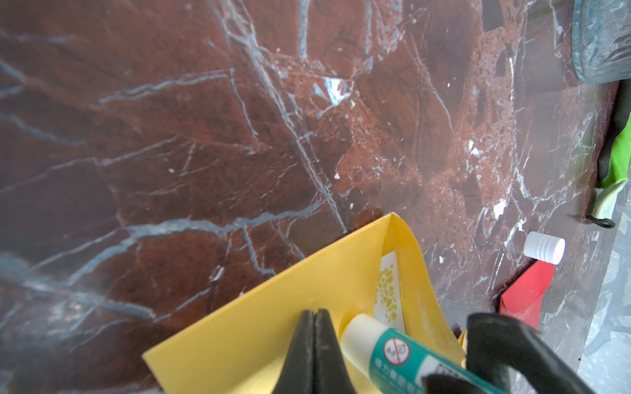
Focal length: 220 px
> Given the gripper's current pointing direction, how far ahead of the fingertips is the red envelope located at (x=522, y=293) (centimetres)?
9 centimetres.
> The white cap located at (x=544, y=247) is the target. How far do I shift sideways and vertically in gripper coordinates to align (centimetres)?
Right: 21 centimetres; down: 4 centimetres.
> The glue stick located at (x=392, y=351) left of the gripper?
No.
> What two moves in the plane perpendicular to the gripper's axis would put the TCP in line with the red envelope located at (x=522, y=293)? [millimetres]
Right: 202 millimetres; down: 87 millimetres.
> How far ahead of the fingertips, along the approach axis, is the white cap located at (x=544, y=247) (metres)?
0.10 metres.
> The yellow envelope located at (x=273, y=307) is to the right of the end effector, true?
No.
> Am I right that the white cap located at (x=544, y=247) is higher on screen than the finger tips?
Yes.
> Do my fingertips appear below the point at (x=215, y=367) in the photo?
No.
